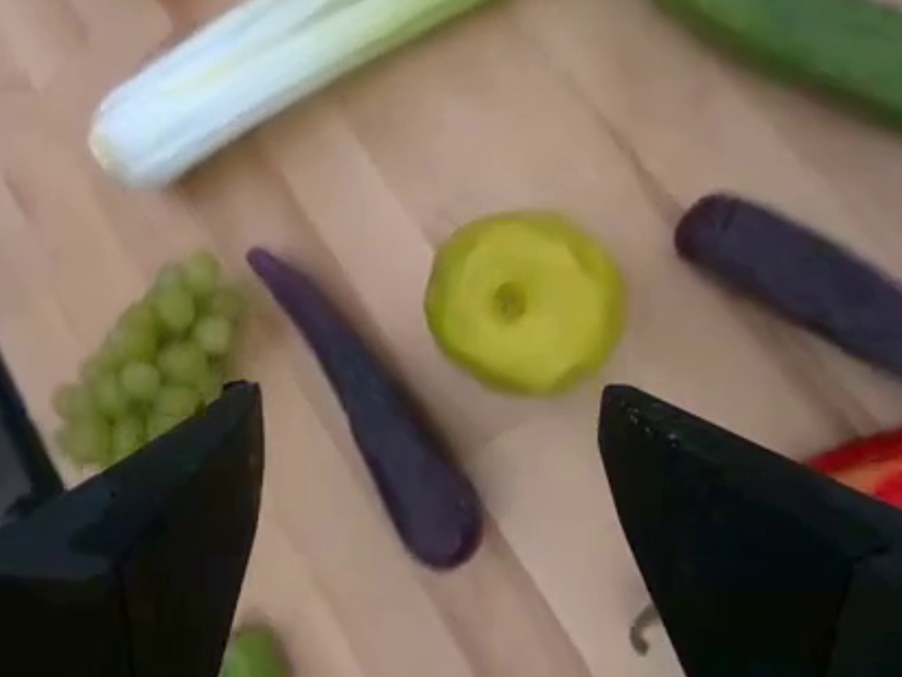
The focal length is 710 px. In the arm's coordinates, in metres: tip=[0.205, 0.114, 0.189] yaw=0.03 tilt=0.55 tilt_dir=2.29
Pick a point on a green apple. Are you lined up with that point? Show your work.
Green apple: at (524, 301)
Where the gripper would land: (560, 365)
Error right in the image ≈ -0.012 m
Error up in the image ≈ 0.022 m
Image right, in the arm's axes = (cos(yaw), sin(yaw)) = (cos(0.03), sin(0.03)) = (1.000, 0.030)
Image up, in the arm's axes = (-sin(yaw), cos(yaw)) = (-0.030, 1.000)
Move = error right · image right + error up · image up = -0.012 · (1.000, 0.030) + 0.022 · (-0.030, 1.000) = (-0.013, 0.022) m
Target = tip + move = (0.205, 0.114) + (-0.013, 0.022) = (0.192, 0.136) m
Length of the move = √((-0.013)² + 0.022²) = 0.026 m
Lined up (within 0.02 m)? 0.026 ≥ 0.02, so no
